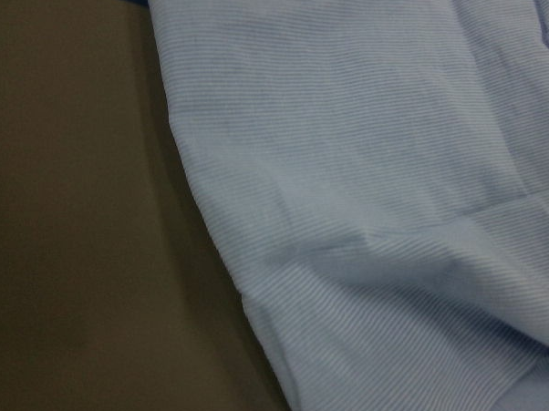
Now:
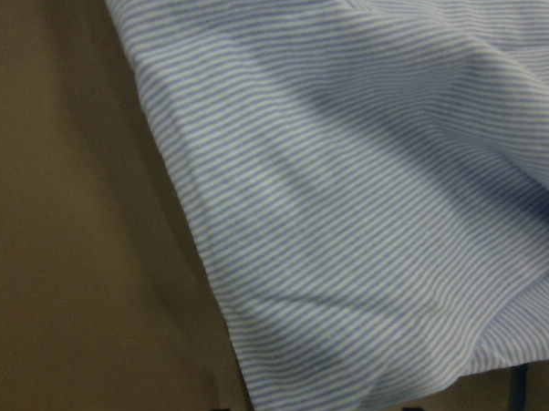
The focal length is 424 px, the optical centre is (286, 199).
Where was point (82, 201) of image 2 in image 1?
[216, 394]
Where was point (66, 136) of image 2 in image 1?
[201, 350]
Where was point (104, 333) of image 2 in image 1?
out of view
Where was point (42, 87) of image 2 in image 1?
[184, 320]
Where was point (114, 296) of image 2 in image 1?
out of view
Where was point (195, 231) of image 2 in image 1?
[290, 402]
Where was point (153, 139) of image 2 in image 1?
[253, 338]
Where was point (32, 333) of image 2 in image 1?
out of view
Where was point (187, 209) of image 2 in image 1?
[283, 388]
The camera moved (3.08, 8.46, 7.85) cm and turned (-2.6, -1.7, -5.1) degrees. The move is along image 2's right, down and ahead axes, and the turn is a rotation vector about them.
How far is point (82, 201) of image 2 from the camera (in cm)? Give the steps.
In image 1: (216, 394)
Lens distortion: small
Corrected for the turn = (216, 394) rotated by (2.6, 1.7, 5.1) degrees = (214, 364)
Disparity in y = 364 − 201 = 163 px
Pixels from centre = 364 − 199 = 165 px
Depth = (focal length × move down − pixels from centre × move ahead) ÷ disparity = (424 × 8.46 − 165 × 7.85) ÷ 163 = (3587.04 − 1295.25) ÷ 163 = 2291.79 ÷ 163 = 14.1 cm
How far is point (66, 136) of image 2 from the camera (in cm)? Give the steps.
In image 1: (201, 350)
Lens distortion: small
Corrected for the turn = (201, 350) rotated by (2.6, 1.7, 5.1) degrees = (203, 320)
Disparity in y = 320 − 136 = 184 px
Pixels from centre = 320 − 199 = 121 px
Depth = (focal length × move down − pixels from centre × move ahead) ÷ disparity = (424 × 8.46 − 121 × 7.85) ÷ 184 = (3587.04 − 949.85) ÷ 184 = 2637.19 ÷ 184 = 14.3 cm
